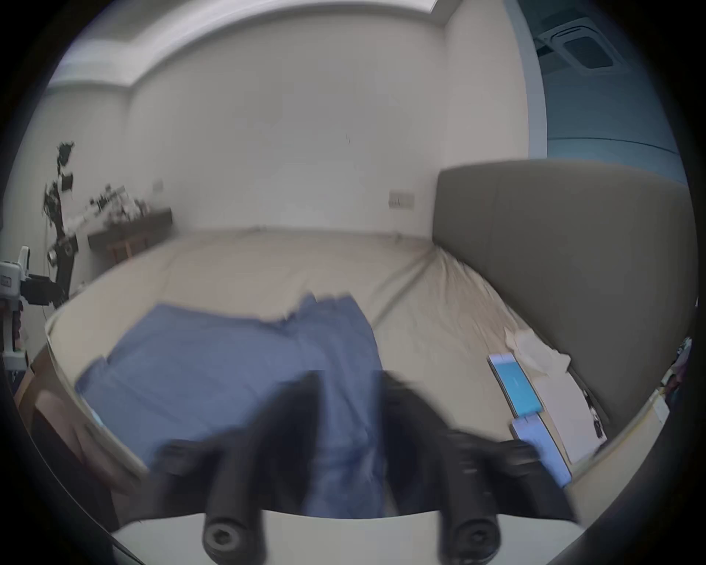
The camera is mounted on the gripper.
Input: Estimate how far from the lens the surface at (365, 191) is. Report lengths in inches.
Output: 53.0 inches
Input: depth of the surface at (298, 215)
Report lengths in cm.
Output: 141.8 centimeters
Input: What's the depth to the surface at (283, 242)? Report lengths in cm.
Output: 116.3 centimeters
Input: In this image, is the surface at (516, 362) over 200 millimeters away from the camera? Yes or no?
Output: yes
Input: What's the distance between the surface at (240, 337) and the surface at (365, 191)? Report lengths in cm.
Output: 124.2 centimeters
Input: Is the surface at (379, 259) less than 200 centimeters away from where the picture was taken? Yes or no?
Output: yes
